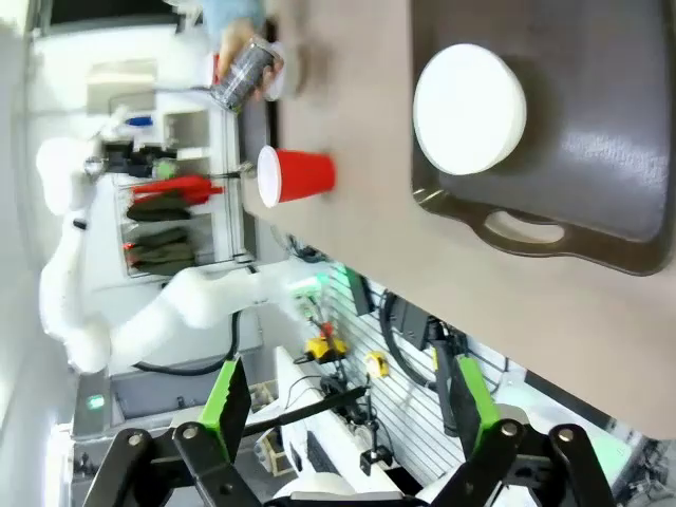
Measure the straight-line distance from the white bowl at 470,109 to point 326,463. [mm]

1147 millimetres

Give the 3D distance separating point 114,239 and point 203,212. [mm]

1110 millimetres

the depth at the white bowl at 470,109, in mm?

288 millimetres

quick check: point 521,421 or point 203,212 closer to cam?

point 521,421

